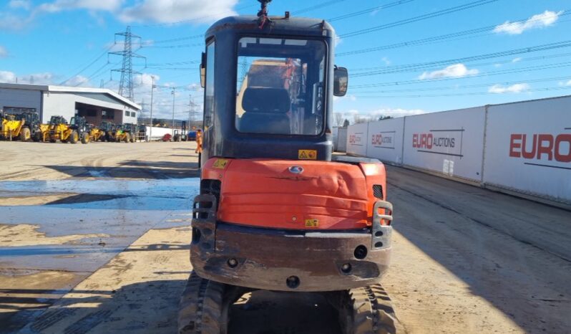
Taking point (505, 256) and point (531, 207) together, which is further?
point (531, 207)

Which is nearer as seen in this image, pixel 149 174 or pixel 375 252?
pixel 375 252

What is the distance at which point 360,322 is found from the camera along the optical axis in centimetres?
392

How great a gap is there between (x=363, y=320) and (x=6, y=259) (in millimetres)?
5419

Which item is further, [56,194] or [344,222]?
[56,194]

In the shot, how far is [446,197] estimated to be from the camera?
50.3ft

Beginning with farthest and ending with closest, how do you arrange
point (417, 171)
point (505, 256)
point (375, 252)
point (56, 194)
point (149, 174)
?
point (417, 171) → point (149, 174) → point (56, 194) → point (505, 256) → point (375, 252)

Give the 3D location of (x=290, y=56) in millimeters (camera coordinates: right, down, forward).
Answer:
(44, -1036, 4469)

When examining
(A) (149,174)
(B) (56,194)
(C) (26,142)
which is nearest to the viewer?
(B) (56,194)

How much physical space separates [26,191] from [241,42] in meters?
11.4

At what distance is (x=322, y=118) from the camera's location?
4379 mm

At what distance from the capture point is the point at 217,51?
4414mm

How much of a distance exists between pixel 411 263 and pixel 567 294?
2.12 meters

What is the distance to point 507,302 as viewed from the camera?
5.79 metres

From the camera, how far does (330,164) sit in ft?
12.8

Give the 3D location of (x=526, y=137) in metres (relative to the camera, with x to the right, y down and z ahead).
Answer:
(7.84, -0.94, 15.38)

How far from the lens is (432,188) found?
1764cm

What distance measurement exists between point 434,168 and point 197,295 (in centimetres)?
2105

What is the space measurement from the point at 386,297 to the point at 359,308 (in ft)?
1.13

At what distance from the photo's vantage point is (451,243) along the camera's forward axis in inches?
349

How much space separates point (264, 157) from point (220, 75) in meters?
0.86

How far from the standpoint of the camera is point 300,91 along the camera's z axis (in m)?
4.43

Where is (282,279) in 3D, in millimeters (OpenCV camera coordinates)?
(-20, 881, 3703)
